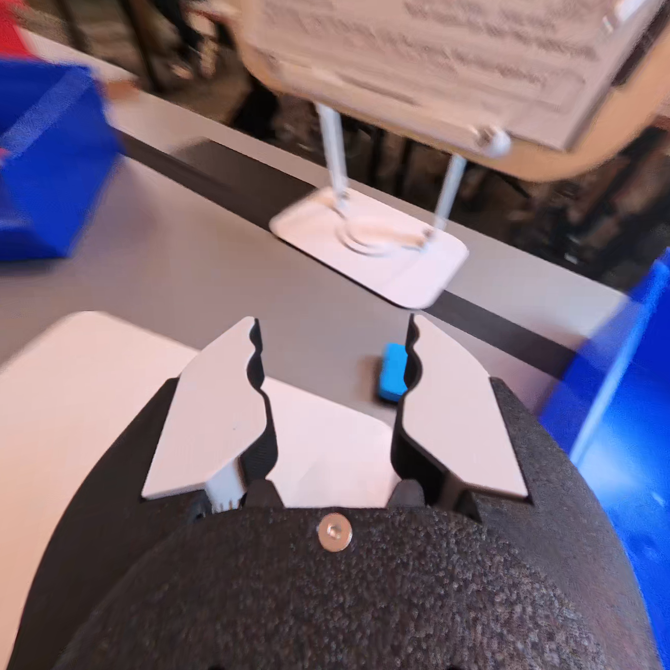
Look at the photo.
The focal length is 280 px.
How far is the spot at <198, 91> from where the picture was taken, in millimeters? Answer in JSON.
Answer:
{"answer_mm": 2750}
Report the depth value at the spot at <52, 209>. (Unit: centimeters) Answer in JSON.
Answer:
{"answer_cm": 28.6}
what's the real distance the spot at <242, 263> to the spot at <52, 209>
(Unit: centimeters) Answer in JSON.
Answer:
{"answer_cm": 19.0}
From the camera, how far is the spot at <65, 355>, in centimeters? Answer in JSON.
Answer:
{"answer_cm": 24.2}
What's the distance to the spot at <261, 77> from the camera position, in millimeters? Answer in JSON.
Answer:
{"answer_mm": 272}
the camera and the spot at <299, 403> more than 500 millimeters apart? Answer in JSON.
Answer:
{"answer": false}
